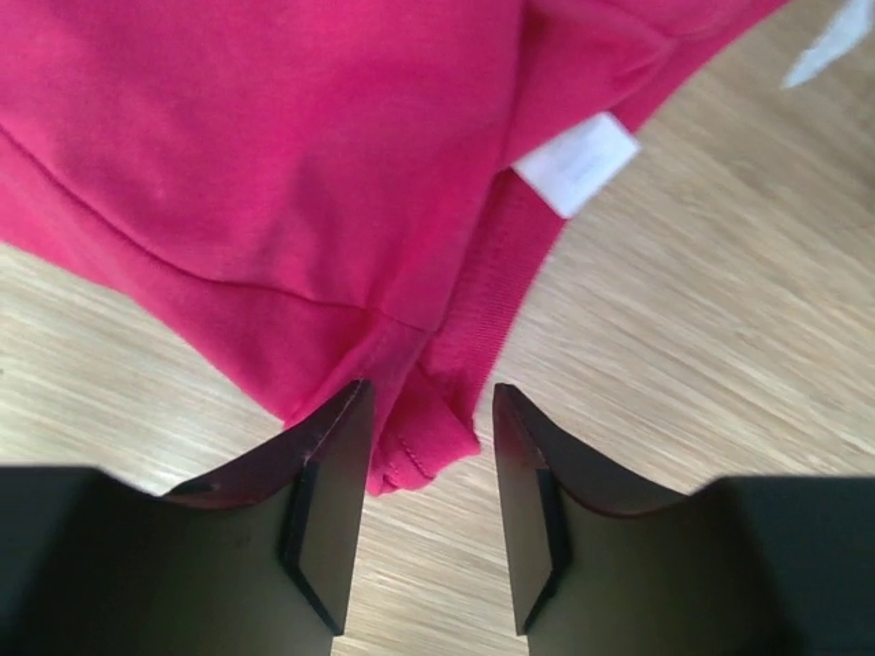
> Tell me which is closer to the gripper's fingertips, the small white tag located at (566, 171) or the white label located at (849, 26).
small white tag
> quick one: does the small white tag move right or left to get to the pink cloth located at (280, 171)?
left
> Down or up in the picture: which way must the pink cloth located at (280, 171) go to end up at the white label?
up
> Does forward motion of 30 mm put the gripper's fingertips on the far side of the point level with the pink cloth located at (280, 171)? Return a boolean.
false
